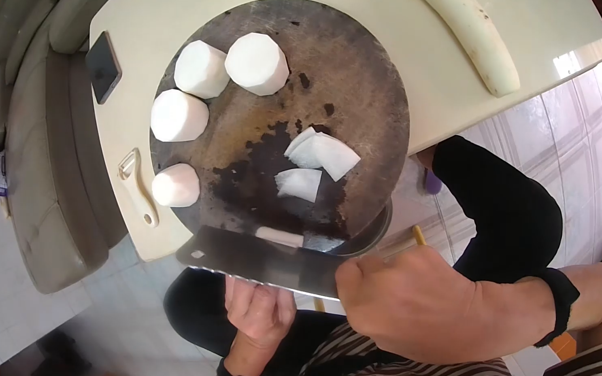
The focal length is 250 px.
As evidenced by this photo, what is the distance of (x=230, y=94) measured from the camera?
256 mm

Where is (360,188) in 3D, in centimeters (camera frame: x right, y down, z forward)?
(5.9, 0.1, 24.5)

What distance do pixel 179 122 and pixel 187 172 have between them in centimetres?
6.2

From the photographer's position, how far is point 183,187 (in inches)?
9.99

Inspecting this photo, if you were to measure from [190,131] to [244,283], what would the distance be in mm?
165

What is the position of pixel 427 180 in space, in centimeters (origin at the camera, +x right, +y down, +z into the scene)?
(39.2, -2.0, 70.6)

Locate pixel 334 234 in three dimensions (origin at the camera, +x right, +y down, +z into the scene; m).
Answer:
(0.034, 0.048, 0.256)

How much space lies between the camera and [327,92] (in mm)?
237

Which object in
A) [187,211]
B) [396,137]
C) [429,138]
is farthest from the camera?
[187,211]

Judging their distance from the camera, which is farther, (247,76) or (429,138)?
(429,138)

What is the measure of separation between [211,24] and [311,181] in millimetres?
231

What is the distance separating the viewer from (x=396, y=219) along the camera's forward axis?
0.744 metres

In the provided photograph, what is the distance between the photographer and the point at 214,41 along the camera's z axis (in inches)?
9.78

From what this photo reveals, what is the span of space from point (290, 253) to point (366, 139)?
0.439ft

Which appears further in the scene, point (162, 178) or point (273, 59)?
point (162, 178)

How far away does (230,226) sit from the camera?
27.7 centimetres

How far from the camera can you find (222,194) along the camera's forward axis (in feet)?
0.898

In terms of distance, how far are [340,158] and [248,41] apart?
14.5 cm

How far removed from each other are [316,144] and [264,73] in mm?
82

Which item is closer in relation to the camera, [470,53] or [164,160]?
[470,53]

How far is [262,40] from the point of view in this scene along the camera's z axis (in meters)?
0.201

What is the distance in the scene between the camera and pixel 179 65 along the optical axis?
222 mm

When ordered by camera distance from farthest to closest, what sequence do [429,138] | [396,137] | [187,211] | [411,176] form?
[411,176] > [187,211] > [429,138] > [396,137]
